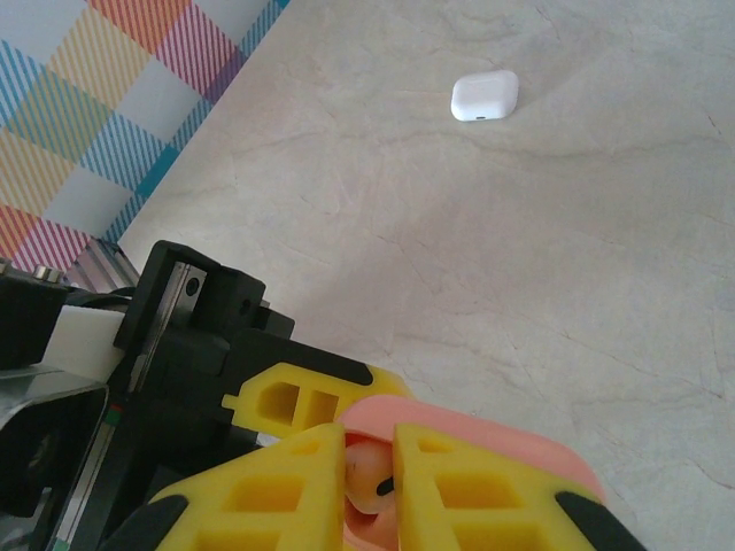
[INFO] the point at (717, 201) farther than the earbud at (365, 473) by: 22.0 centimetres
[INFO] distance the point at (590, 245) to the earbud at (365, 473): 31.4 centimetres
[INFO] the point at (384, 187) vs the point at (562, 227) nearer: the point at (562, 227)
[INFO] foreground pick, the point at (458, 456) vs the point at (590, 245): the point at (458, 456)
[INFO] the point at (609, 387) distance from lens: 31.9 centimetres
